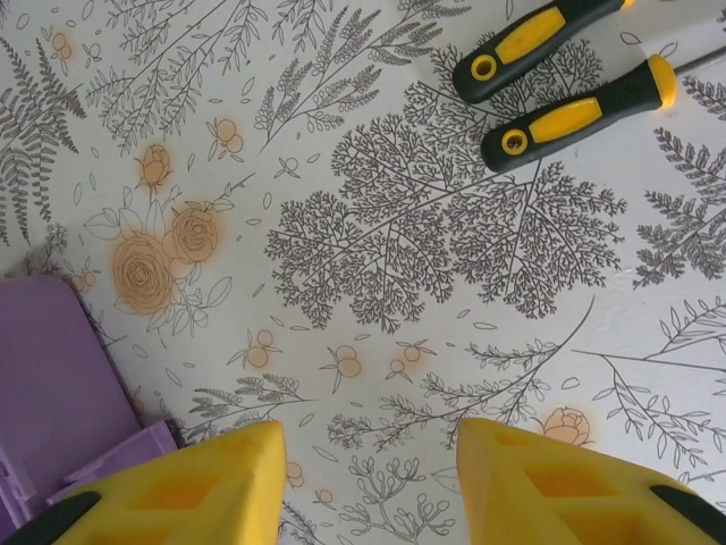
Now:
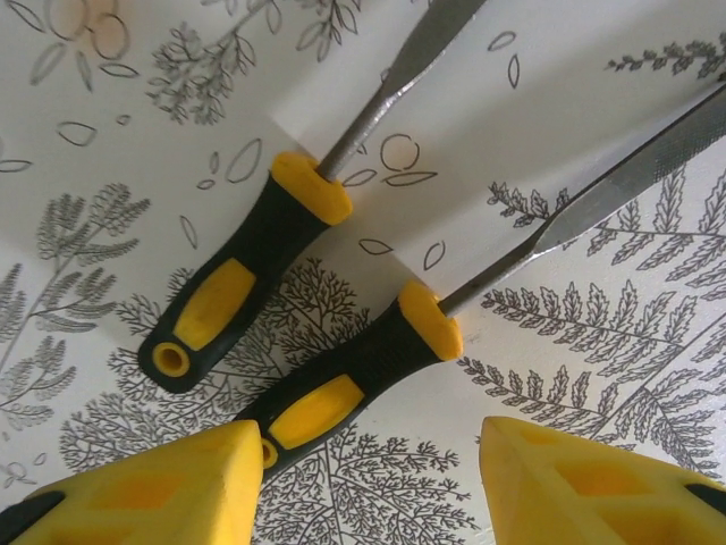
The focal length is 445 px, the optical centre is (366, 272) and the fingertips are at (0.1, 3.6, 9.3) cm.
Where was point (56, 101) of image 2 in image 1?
out of view
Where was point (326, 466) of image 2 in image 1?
[527, 197]
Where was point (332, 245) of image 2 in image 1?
[600, 33]
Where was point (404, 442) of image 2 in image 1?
[592, 186]
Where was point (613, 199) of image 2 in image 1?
out of view
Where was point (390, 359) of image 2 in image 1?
[628, 95]
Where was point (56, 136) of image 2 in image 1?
out of view
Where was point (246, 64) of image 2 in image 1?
out of view
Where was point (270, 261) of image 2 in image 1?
[577, 15]
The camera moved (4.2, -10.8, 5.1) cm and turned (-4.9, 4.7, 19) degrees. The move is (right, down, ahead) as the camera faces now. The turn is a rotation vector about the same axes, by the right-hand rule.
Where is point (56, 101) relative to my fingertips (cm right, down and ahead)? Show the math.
Match in image 1: out of view, so can't triangulate
Depth by eye ≈ 9.4 cm
Right of the camera = (x − centre x) × depth / focal length = (56 − 366) × 9.4 / 445 = -6.5 cm
Down from the camera = (y − centre y) × depth / focal length = (101 − 272) × 9.4 / 445 = -3.6 cm
Offset = (right, down, depth) − fingertips = (-6.5, -3.6, 9.4) − (0.1, 3.6, 9.3) = (-6.6, -7.2, 0.1) cm
Between the fingers? no
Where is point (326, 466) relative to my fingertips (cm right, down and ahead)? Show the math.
Match in image 1: (527, 197)
Lens distortion: small
With the camera's turn undone = (527, 197) rotated by (4.9, -4.7, -19) degrees = (452, 117)
Shift in y = 117 − 466 = -349 px
Pixels from centre = 117 − 272 = -155 px
Depth = (focal length × move down − pixels from centre × move ahead) / shift = (445 × (-10.8) − (-155) × 5.1) / (-349) = (-4806 − (-790.5)) / (-349) = -4015.5 / (-349) = 11.5 cm
Right of the camera = (x − centre x) × depth / focal length = (326 − 366) × 11.5 / 445 = -1.0 cm
Down from the camera = (y − centre y) × depth / focal length = (466 − 272) × 11.5 / 445 = 5.0 cm
Offset = (right, down, depth) − fingertips = (-1.0, 5.0, 11.5) − (0.1, 3.6, 9.3) = (-1.1, 1.4, 2.2) cm
Between the fingers? no
